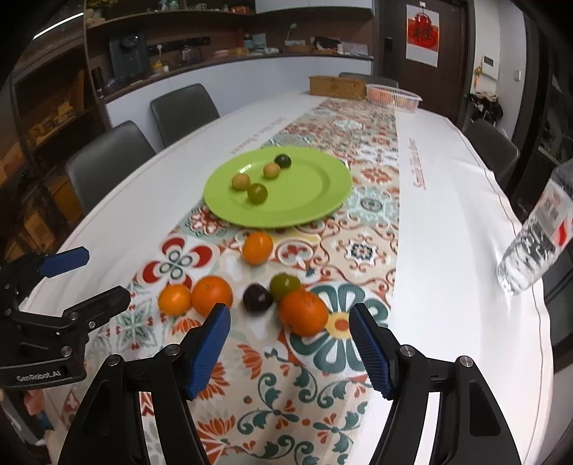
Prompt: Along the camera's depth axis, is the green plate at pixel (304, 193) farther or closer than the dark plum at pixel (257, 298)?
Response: farther

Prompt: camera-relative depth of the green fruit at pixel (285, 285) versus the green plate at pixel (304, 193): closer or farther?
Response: closer

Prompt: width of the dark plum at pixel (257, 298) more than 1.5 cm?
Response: yes

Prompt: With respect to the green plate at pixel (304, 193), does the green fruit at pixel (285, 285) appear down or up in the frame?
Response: down

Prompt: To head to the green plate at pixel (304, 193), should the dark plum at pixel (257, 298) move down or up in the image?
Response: up

